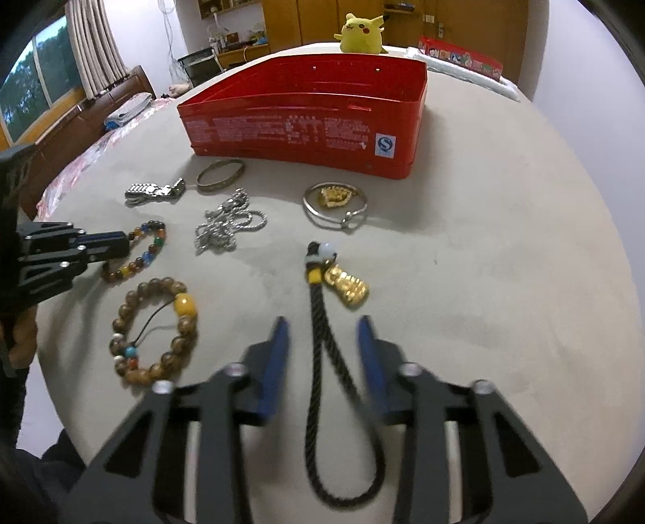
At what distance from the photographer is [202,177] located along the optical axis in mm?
214

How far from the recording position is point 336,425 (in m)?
0.096

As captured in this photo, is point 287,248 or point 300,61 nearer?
point 287,248

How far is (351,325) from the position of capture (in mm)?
124

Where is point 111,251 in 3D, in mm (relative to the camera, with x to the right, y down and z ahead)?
(-179, -11, 151)

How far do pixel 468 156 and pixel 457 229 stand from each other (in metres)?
0.119

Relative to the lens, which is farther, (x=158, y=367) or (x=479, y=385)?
(x=158, y=367)

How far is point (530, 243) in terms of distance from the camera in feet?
0.474

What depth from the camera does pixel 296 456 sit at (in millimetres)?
88

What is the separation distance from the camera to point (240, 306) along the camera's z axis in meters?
0.134

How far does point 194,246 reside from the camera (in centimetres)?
16.3

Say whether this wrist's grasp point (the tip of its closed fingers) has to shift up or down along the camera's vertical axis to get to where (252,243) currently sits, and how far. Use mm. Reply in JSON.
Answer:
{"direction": "up", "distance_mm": 50}

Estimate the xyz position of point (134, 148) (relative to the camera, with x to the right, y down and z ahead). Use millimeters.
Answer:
(-347, -214, 316)

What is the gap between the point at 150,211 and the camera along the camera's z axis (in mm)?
195

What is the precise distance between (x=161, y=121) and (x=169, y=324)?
1.606 ft

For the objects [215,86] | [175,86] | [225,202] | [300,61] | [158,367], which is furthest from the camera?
[175,86]

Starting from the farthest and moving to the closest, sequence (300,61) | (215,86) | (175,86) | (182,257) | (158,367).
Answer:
(175,86) > (300,61) > (215,86) > (182,257) > (158,367)

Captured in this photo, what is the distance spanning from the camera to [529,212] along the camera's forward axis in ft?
0.534

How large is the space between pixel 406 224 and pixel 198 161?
0.228 meters

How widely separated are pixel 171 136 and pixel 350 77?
299 millimetres

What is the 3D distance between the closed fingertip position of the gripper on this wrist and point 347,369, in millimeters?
26

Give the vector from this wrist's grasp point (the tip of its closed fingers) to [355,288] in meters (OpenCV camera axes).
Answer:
(0.016, -0.023, 0.004)

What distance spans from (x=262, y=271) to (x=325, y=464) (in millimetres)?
113

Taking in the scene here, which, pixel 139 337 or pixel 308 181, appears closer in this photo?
pixel 139 337

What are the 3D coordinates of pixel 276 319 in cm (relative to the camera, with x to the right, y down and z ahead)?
(-2.3, 2.7, 11.6)

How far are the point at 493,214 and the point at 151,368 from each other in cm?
25.9

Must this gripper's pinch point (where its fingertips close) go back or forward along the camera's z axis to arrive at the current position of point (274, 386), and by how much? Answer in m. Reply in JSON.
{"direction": "back", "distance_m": 0.055}
